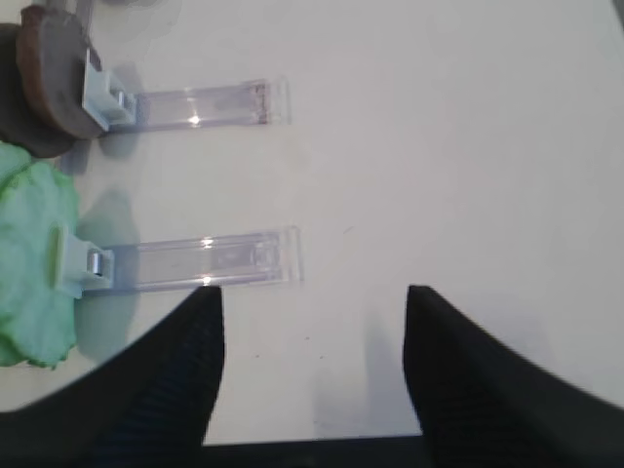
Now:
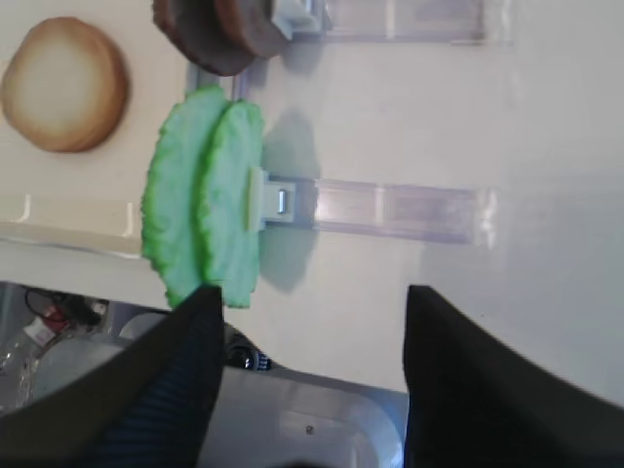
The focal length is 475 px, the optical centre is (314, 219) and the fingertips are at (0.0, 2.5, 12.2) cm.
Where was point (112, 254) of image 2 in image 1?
out of view
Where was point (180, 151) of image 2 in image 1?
out of view
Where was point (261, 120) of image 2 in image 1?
[75, 192]
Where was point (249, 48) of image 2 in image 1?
[57, 123]
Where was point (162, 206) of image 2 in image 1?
out of view
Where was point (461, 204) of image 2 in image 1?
[267, 246]
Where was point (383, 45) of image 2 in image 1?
[191, 132]
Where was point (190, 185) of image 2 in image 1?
out of view
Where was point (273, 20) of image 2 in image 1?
[84, 107]
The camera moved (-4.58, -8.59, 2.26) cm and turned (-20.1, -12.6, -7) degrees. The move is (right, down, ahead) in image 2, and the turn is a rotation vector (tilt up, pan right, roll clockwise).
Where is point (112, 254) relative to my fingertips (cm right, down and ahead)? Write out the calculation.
Match in image 1: out of view, so can't triangulate
Depth ≈ 32.7 cm
Right of the camera = (x − centre x) × depth / focal length = (112 − 314) × 32.7 / 475 = -13.9 cm
Down from the camera = (y − centre y) × depth / focal length = (254 − 219) × 32.7 / 475 = 2.4 cm
Offset = (right, down, depth) − fingertips = (-13.9, 2.4, 32.7) − (0.0, 2.5, 12.2) = (-13.9, -0.1, 20.5) cm
Between the fingers? no
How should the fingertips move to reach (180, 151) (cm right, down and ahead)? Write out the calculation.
Match in image 1: out of view, so can't triangulate
Depth ≈ 21.2 cm
Right of the camera = (x − centre x) × depth / focal length = (180 − 314) × 21.2 / 475 = -6.0 cm
Down from the camera = (y − centre y) × depth / focal length = (151 − 219) × 21.2 / 475 = -3.0 cm
Offset = (right, down, depth) − fingertips = (-6.0, -3.0, 21.2) − (0.0, 2.5, 12.2) = (-6.0, -5.5, 9.0) cm
Between the fingers? no
